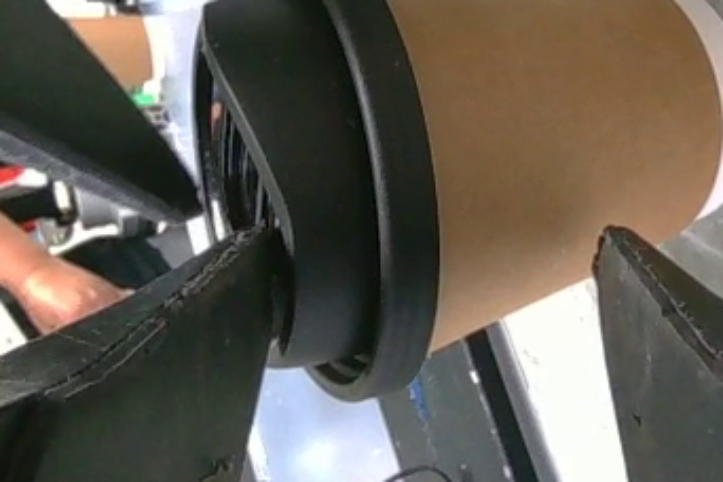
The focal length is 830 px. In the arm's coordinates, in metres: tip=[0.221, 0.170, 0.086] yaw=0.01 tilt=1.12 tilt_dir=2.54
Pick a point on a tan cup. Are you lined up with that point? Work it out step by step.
Tan cup: at (586, 104)
Going straight down, the gripper lands at: (676, 185)
Gap right in the picture ≈ 0.005 m, ignoring height (the point only appears left of the landing spot because of the viewpoint)
Gap up in the picture ≈ 0.023 m
Picture right, in the arm's axes = (cos(yaw), sin(yaw)) = (cos(0.01), sin(0.01)) = (1.000, 0.010)
Picture up, in the arm's axes = (-sin(yaw), cos(yaw)) = (-0.010, 1.000)
Move = gap right × picture right + gap up × picture up = 0.005 × (1.000, 0.010) + 0.023 × (-0.010, 1.000) = (0.005, 0.023) m
Goal = tip + move = (0.221, 0.170) + (0.005, 0.023) = (0.226, 0.193) m
Length of the move = √(0.005² + 0.023²) = 0.024 m
Lined up (within 0.02 m)? 0.024 ≥ 0.02, so no
